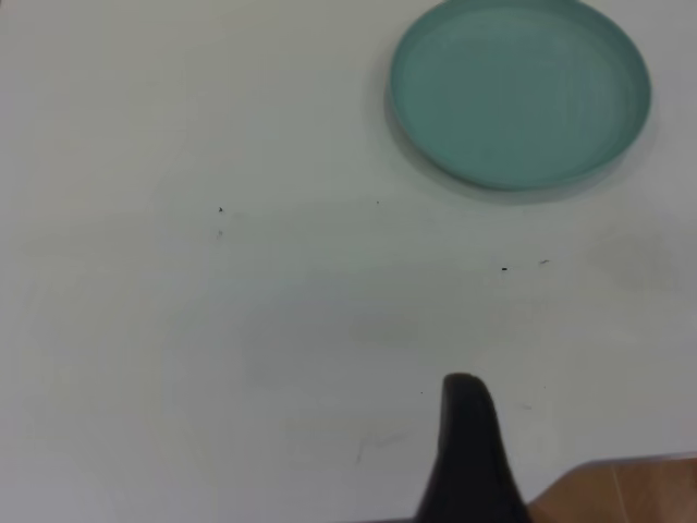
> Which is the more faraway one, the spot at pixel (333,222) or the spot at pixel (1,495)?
The spot at pixel (333,222)
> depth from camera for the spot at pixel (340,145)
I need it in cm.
51.7 centimetres
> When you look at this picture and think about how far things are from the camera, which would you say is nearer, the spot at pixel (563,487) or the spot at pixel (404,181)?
The spot at pixel (563,487)
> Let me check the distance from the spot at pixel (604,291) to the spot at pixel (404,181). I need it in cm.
16.2 centimetres
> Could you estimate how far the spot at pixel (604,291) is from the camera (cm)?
45.5 centimetres
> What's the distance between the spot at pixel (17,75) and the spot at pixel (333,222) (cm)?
30.3 centimetres
